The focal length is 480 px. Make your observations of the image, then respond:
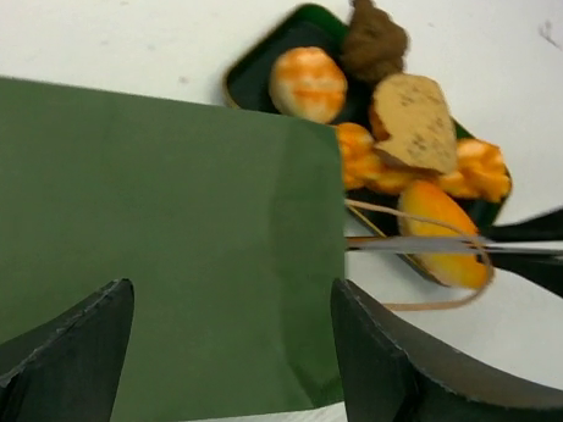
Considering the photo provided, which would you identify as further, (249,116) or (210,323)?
(249,116)

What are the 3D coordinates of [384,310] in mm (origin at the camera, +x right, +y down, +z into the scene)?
(25, 24, 116)

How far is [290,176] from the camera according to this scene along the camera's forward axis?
1.122 feet

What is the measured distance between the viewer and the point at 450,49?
61.3 cm

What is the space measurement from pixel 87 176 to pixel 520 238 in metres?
0.28

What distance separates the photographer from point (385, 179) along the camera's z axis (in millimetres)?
479

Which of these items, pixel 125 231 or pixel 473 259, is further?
pixel 473 259

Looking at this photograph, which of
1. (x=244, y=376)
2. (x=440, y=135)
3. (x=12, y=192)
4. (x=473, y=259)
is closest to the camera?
(x=12, y=192)

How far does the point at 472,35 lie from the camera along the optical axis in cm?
63.8

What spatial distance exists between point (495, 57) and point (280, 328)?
1.688 feet

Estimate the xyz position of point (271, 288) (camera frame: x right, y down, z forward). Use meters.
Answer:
(-0.007, 0.052, 0.318)

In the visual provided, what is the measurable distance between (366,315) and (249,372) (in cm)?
20.8

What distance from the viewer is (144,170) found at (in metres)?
0.30

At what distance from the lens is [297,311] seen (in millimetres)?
323

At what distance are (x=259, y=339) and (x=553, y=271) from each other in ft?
0.60

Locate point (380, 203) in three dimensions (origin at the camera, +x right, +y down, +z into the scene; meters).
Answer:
(0.101, -0.008, 0.495)

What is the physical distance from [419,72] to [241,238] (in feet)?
1.24

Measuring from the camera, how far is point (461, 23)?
63.8 centimetres

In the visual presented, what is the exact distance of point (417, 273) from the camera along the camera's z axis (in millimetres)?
484

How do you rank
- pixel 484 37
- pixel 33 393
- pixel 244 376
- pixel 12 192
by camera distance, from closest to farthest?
pixel 33 393
pixel 12 192
pixel 244 376
pixel 484 37

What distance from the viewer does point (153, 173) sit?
0.30 metres

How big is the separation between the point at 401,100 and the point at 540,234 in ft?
0.72

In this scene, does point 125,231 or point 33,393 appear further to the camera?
point 125,231
